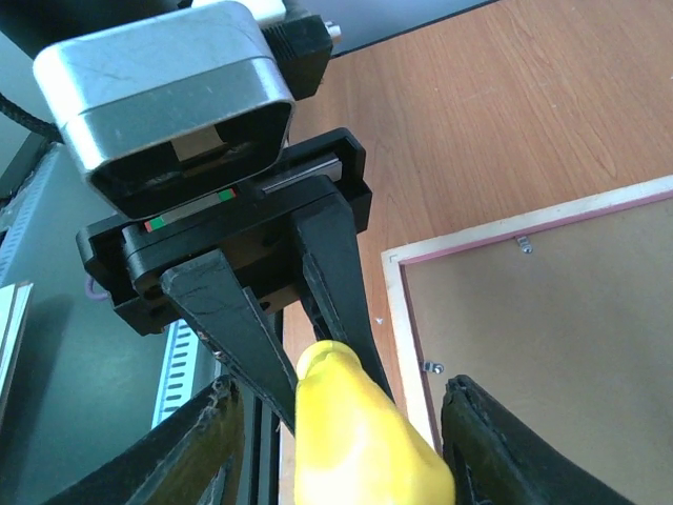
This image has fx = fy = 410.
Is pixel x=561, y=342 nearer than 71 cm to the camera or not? Yes.
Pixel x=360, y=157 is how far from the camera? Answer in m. Approximately 0.156 m.
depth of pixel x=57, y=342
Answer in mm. 500 mm from the camera.
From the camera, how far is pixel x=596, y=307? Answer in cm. Looks like 31.2 cm.
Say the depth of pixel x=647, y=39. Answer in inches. It's roughly 16.8 in from the lens.
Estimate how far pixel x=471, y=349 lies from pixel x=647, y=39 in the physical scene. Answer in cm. Estimated: 38.4 cm.
